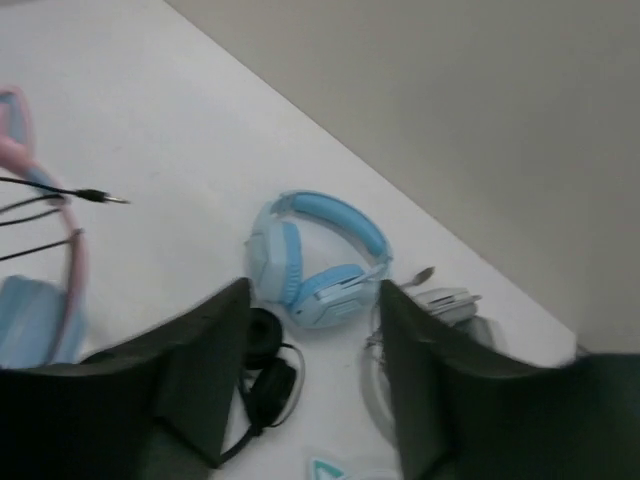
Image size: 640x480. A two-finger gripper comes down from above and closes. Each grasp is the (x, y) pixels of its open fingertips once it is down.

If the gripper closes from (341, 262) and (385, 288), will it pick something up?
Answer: Yes

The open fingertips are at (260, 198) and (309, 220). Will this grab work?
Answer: No

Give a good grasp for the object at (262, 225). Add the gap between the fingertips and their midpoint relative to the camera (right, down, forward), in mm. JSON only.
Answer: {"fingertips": [[328, 265], [347, 322]], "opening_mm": 78, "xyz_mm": [11, 71, 496]}

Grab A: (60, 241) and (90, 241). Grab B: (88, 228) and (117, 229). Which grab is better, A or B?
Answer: A

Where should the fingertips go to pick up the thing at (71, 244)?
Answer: [[55, 255], [88, 257]]

